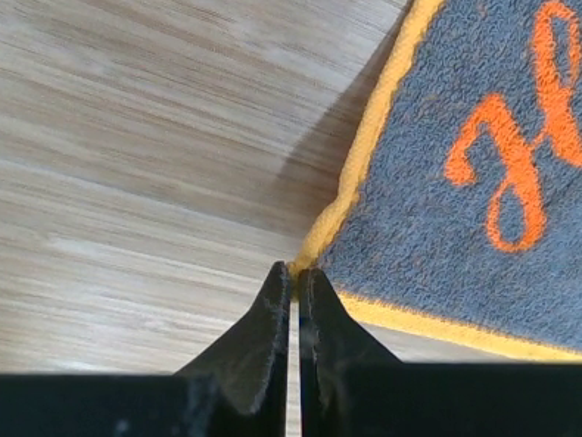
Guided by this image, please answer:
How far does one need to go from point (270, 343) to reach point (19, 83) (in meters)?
0.085

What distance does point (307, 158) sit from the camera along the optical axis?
15.4cm

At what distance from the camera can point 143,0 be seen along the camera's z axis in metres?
0.126

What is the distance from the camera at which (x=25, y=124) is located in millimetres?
136

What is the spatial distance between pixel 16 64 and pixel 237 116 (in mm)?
51

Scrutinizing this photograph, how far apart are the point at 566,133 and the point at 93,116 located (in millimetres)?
128

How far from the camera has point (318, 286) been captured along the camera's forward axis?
0.129m

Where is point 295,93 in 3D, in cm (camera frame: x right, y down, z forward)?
(0.1, -3.1, 14.4)

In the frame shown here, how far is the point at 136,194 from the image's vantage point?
15.1cm

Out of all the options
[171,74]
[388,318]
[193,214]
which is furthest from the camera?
[388,318]

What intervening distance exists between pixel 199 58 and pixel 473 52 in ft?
0.226

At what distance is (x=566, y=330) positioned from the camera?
0.677 ft

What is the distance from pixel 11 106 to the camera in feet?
0.438

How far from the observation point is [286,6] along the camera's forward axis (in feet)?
0.432

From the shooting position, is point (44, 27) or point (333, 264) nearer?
point (44, 27)

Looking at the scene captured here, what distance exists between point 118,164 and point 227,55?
0.127ft

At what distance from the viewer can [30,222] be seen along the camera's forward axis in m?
0.150

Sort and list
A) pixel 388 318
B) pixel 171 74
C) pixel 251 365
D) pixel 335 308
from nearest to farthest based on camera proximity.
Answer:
pixel 251 365 < pixel 335 308 < pixel 171 74 < pixel 388 318

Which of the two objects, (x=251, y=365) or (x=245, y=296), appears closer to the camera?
(x=251, y=365)

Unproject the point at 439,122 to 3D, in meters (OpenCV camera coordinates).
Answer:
(0.040, -0.026, 0.154)

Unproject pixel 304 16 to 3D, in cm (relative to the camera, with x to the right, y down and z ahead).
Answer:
(0.3, -4.7, 13.4)

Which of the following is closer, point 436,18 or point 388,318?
point 436,18
